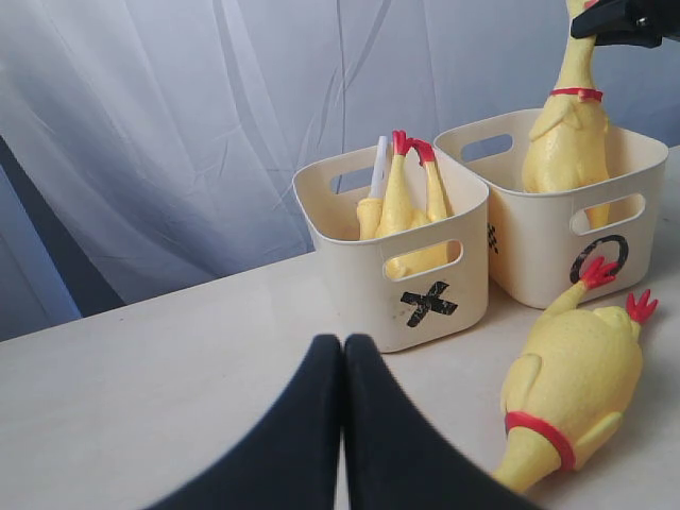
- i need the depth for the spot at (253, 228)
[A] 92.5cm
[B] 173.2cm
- [A]
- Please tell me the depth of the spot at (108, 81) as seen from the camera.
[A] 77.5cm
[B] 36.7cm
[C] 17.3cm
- [A]
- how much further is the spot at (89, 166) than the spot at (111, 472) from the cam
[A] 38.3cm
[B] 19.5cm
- [A]
